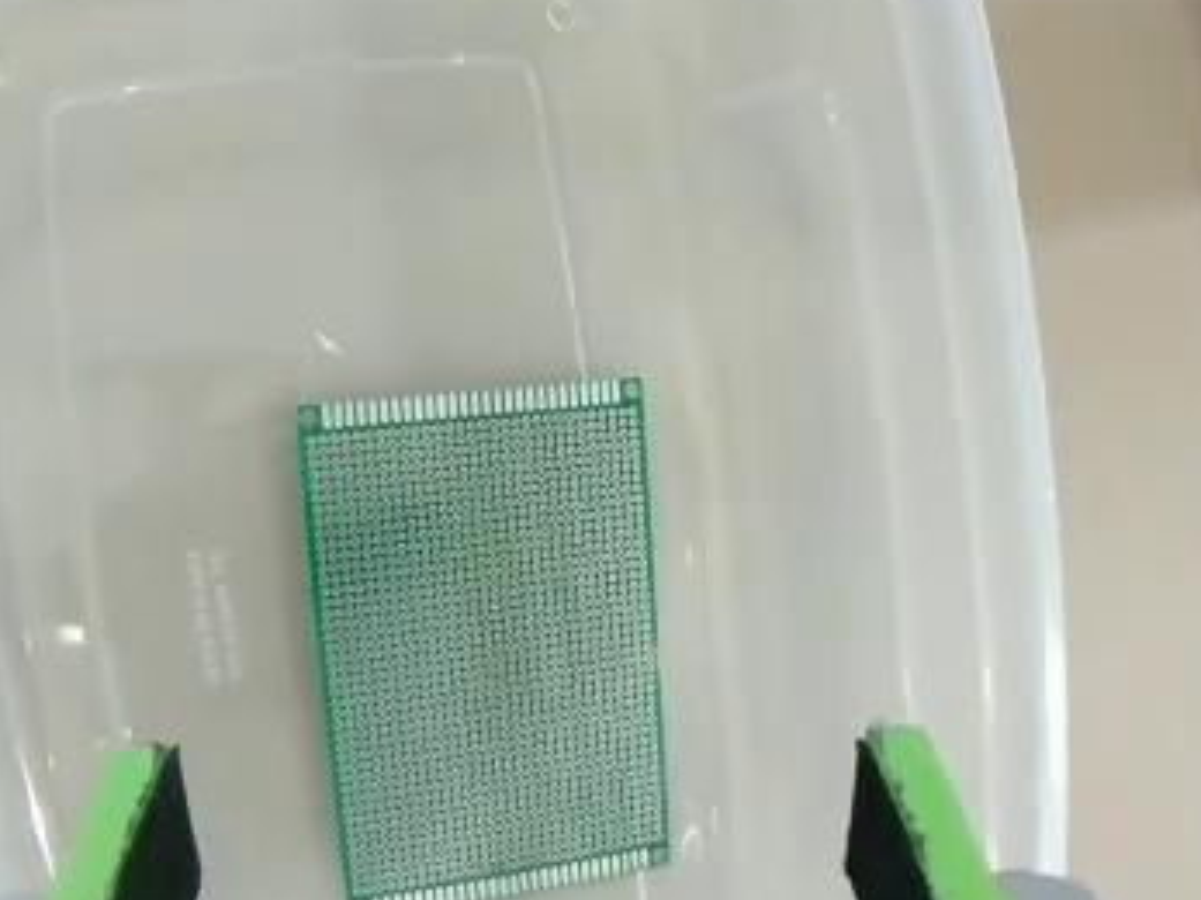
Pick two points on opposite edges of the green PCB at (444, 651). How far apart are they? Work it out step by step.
Physical size ≈ 7.8 cm
Edge pixels: (321, 663), (655, 633)
Apparent size = √((655 - 321)² + (663 - 633)²) = 335 px
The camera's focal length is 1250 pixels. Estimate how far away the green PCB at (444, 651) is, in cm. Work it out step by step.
Depth = focal length · physical size / apparent size = 1250 · 7.8 / 335 = 29.1 cm
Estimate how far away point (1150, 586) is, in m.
0.33
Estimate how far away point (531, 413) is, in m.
0.28
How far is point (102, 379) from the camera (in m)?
0.26
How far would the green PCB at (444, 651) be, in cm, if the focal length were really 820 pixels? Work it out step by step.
Depth = focal length · physical size / apparent size = 820 · 7.8 / 335 = 19.1 cm
